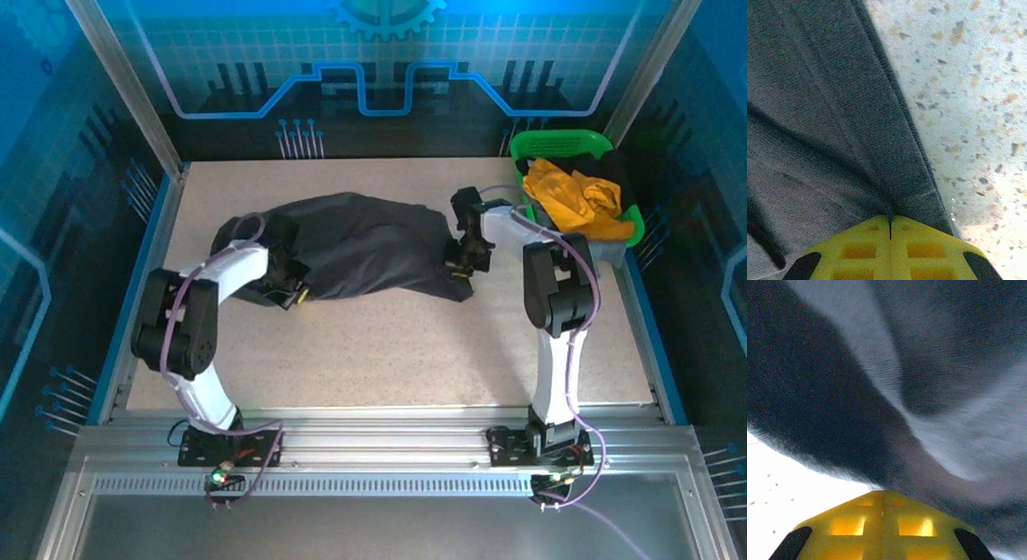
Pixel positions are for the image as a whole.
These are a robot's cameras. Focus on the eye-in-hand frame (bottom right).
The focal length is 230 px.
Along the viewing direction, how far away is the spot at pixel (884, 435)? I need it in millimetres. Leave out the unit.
112
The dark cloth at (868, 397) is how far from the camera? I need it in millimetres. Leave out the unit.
103
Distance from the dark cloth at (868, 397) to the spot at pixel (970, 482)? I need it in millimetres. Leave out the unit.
82
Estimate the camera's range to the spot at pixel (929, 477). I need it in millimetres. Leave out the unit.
129
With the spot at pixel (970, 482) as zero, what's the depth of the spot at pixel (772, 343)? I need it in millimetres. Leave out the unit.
-55
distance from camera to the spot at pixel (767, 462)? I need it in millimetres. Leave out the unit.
105
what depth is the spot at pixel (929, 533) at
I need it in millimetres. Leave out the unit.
71
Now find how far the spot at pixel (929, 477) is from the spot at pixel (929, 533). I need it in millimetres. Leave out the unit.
59
